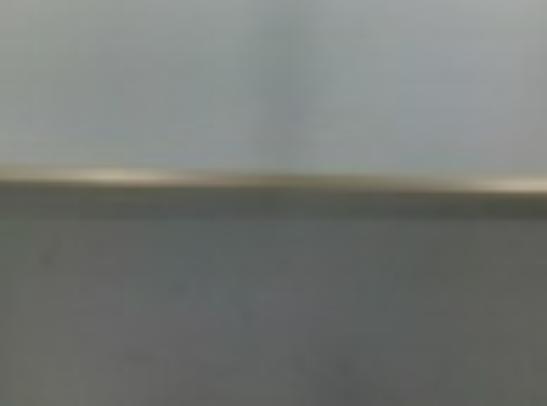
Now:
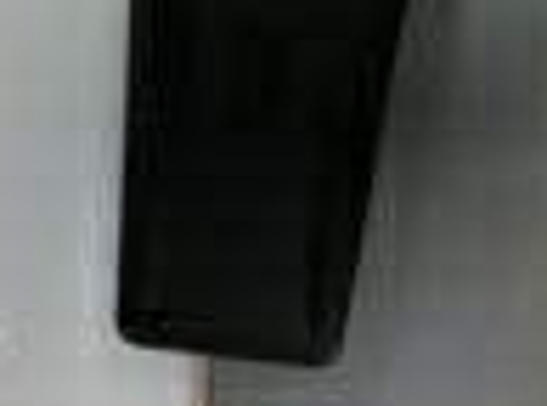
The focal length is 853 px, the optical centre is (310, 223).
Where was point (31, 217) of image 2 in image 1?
out of view
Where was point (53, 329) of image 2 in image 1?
out of view
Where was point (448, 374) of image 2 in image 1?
out of view
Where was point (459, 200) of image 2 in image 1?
out of view
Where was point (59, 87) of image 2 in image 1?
out of view
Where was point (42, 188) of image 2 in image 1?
out of view
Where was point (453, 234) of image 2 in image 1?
out of view
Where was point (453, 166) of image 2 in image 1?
out of view
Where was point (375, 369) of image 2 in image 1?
out of view
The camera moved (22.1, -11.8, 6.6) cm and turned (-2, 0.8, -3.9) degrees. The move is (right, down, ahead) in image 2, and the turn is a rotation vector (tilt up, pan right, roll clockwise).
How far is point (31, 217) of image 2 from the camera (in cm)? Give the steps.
Same point in image 1: out of view, so can't triangulate
Estimated depth ≈ 21.1 cm
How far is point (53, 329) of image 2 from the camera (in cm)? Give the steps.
Same point in image 1: out of view, so can't triangulate
Estimated depth ≈ 22.3 cm
